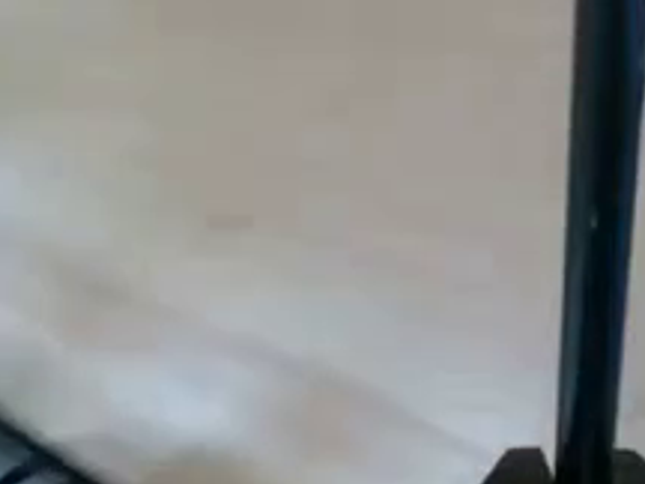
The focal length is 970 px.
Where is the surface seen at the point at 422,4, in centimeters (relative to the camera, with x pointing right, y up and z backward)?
(1.6, 3.5, -14.9)

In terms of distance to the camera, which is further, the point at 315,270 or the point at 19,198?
the point at 19,198

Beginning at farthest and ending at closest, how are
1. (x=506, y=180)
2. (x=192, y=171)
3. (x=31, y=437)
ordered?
(x=31, y=437) > (x=192, y=171) > (x=506, y=180)

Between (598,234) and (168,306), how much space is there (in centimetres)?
17.5

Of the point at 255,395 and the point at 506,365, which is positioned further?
the point at 255,395

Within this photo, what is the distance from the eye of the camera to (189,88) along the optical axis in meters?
0.199

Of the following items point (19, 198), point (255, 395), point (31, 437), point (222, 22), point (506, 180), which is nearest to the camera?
point (506, 180)

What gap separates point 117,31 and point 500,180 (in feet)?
0.307

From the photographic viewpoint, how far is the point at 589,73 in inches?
2.98

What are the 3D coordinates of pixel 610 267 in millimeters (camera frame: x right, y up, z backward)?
(25, -2, -80)

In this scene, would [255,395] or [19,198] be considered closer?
[255,395]

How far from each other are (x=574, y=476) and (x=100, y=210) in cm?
17.5

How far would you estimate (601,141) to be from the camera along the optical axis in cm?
7.7

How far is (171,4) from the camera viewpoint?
0.631 feet

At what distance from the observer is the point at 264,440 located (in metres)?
0.240

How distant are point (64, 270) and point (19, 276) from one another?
0.095 feet

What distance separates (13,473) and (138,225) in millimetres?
168

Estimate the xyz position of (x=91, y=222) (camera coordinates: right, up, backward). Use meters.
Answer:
(-0.055, 0.004, -0.252)

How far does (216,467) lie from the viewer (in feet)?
0.869

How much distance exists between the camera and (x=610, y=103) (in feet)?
0.247

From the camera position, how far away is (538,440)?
169 mm

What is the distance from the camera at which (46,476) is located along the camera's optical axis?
35.0cm

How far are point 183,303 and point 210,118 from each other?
56 mm
